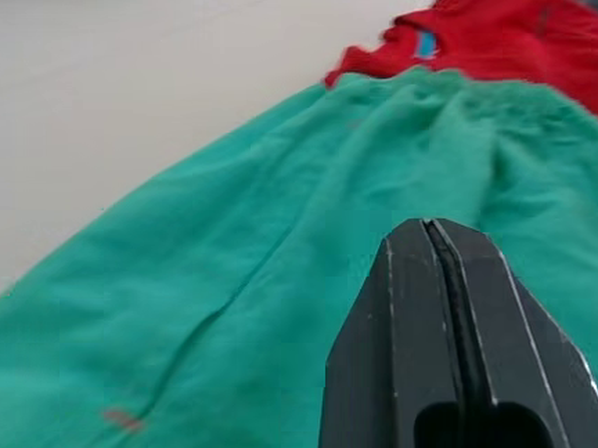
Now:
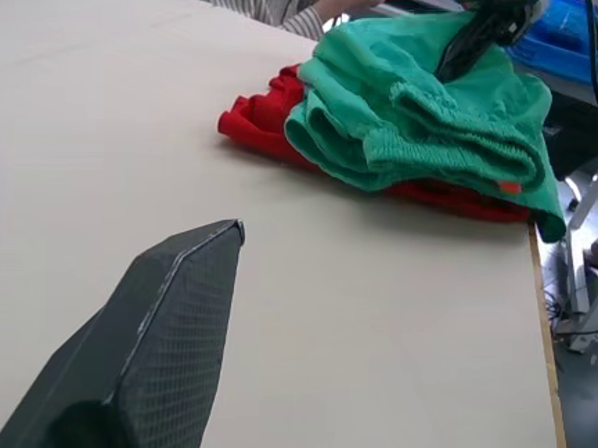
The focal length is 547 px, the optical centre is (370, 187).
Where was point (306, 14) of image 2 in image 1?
out of view
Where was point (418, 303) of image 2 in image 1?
hidden
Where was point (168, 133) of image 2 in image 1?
[278, 88]
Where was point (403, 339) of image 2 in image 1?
hidden
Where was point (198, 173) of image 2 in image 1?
hidden
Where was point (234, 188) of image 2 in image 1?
hidden
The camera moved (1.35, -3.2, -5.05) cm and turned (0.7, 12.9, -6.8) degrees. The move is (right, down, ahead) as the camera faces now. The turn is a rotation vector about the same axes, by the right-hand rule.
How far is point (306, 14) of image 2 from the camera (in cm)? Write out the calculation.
In image 1: out of view, so can't triangulate
Depth by eye ≈ 97.6 cm
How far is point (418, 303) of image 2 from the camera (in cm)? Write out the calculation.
In image 1: hidden, so can't triangulate
Depth by eye ≈ 28.6 cm
